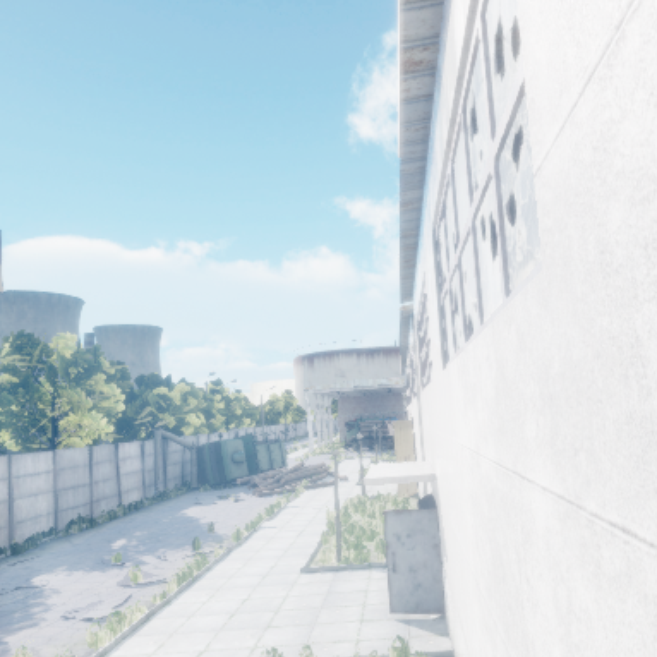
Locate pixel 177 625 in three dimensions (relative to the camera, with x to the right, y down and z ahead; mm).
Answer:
(-3280, 6654, 12265)

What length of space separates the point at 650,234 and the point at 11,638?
15383 millimetres

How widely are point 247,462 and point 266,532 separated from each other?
1920cm

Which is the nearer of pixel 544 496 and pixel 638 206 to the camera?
pixel 638 206

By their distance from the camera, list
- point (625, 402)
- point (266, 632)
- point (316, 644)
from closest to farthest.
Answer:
point (625, 402), point (316, 644), point (266, 632)

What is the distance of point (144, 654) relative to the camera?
10.8 metres

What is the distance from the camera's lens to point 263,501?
30412 mm

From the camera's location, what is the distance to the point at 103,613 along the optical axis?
13468mm

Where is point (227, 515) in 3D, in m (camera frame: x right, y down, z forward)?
(-4.73, 9.17, 26.79)

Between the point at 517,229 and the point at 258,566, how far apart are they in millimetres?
12376

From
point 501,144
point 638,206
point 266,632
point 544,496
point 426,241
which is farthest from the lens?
point 266,632

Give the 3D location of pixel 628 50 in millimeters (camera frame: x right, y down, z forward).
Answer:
(771, -703, 1368)

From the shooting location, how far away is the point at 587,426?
1789 mm

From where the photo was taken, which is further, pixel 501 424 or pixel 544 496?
pixel 501 424

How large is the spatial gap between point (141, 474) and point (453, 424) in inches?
1253

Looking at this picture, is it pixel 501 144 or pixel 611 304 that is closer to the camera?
pixel 611 304

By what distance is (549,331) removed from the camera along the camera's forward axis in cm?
220

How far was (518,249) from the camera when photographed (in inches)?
536

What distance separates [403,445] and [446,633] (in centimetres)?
1700

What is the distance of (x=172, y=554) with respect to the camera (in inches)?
758

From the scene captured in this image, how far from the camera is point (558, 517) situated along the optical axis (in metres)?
2.20

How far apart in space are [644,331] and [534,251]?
13.6 meters

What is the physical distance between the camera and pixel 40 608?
14652mm
